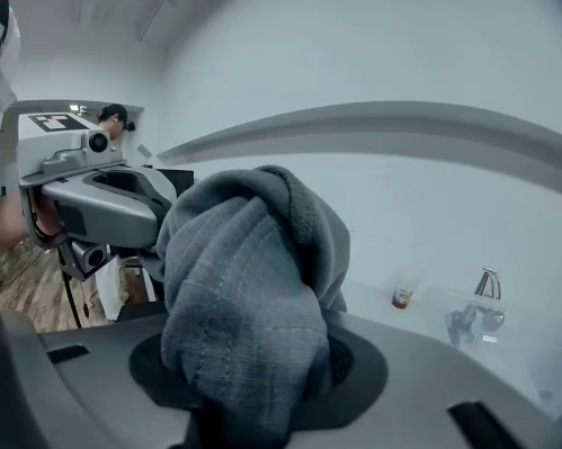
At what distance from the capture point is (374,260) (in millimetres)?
710

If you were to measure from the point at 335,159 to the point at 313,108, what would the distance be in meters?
0.246

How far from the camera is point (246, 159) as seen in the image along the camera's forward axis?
1.077m

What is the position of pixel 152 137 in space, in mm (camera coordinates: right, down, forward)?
(-1646, -1147, 1711)

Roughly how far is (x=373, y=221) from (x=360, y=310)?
36.5cm

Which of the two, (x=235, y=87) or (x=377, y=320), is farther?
(x=235, y=87)

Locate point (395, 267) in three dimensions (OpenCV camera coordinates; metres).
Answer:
(0.494, 0.181, 0.658)

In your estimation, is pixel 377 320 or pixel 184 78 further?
pixel 184 78

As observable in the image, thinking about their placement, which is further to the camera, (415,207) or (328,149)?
(328,149)

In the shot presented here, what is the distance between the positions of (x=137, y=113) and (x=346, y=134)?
278.5 centimetres

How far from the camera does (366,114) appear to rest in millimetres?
602

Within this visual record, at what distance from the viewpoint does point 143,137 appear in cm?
162.7

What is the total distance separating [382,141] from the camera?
62.7cm

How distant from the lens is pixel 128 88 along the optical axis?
1279 millimetres

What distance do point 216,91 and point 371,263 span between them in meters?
1.390

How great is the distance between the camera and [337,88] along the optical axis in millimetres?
550

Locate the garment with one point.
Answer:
(242,278)

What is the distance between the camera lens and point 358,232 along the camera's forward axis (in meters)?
0.739
